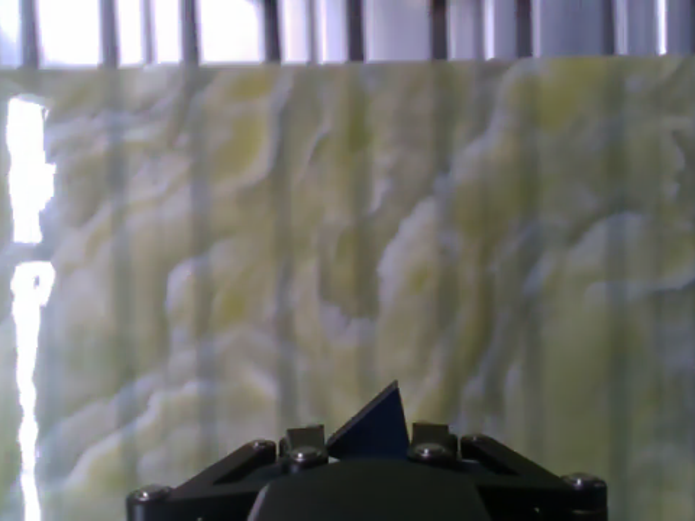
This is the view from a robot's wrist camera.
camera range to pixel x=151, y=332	33 centimetres
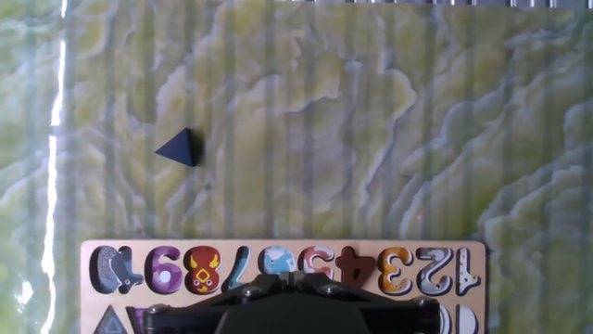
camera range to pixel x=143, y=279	42 centimetres
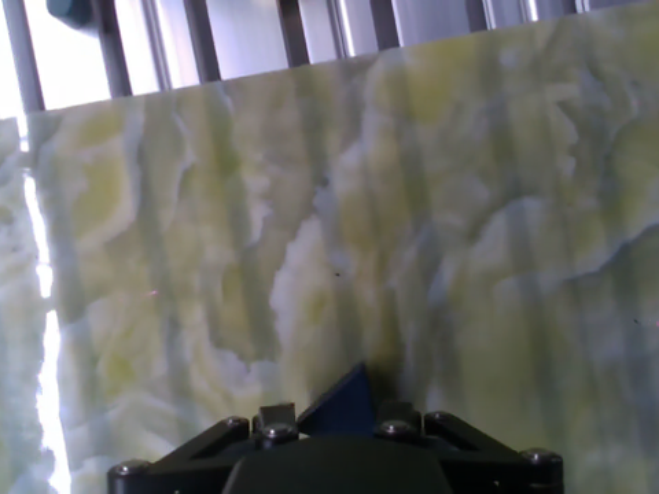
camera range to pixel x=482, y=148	27 centimetres
